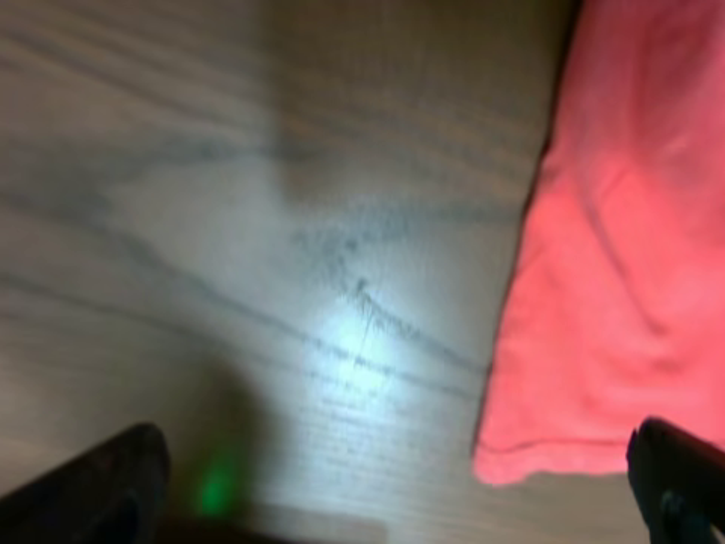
Measured from the camera, the point at x=446, y=377 sits behind the point at x=447, y=49 by 5 centimeters.
The distance between the lens and the point at x=499, y=165 is 16 centimeters.
The point at x=239, y=454 has a depth from the camera of 21 centimeters.
